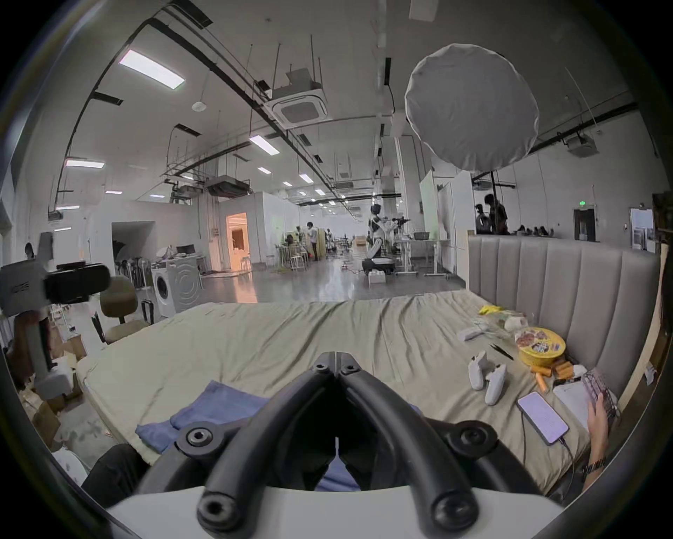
> Tell me which of point (417, 215) and point (338, 186) sits nearer to the lens.
Point (417, 215)
> Tell me how far it is between point (279, 309) and point (417, 215). Don't use digits.
Five hundred thirty-eight centimetres
> Give an estimate of the distance between point (458, 269) and point (208, 191). Don't use digits.
Eight hundred two centimetres
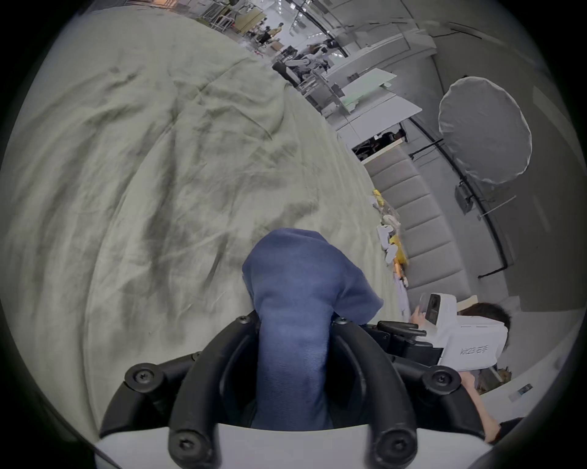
> Tell me which of point (171, 104) and point (276, 340) sits nearer to the lens.
Point (276, 340)
> Tell me how far it is between point (163, 356) and point (276, 340). Don't use digits.
Seven centimetres
> Give an estimate of the distance between point (305, 363) and point (331, 147). Don't use digits.
Sixty-three centimetres
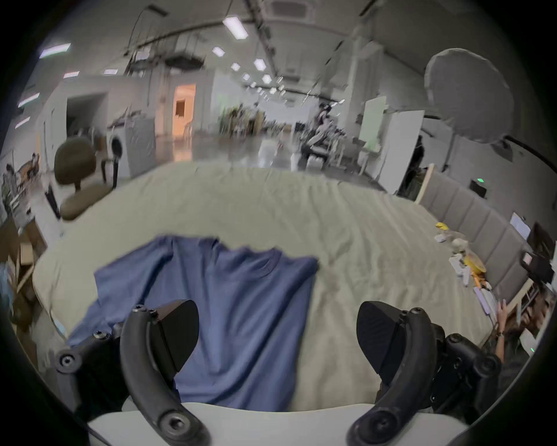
> Tell me which of point (342, 207) and point (278, 86) sits nearer to the lens.
Point (342, 207)
> Tell me how far it is between point (335, 97) and point (264, 94). Don't use digits.
Two hundred ninety-nine centimetres
> Give an estimate of the distance between point (342, 207) and point (278, 86). Don't use digits.
Seven hundred twenty-eight centimetres
